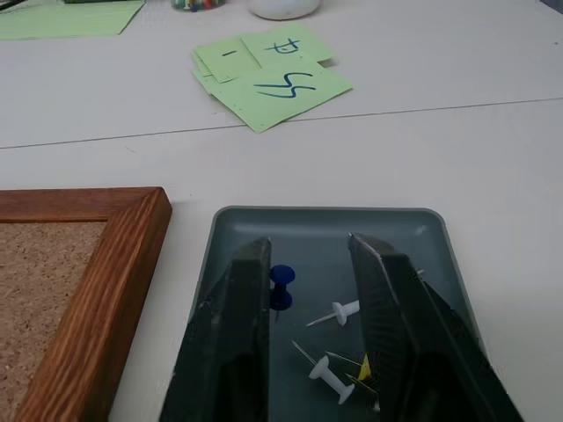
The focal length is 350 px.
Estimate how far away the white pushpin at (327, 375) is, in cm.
10.9
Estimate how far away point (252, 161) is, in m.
0.201
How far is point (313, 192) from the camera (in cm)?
18.3
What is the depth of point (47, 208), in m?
0.156
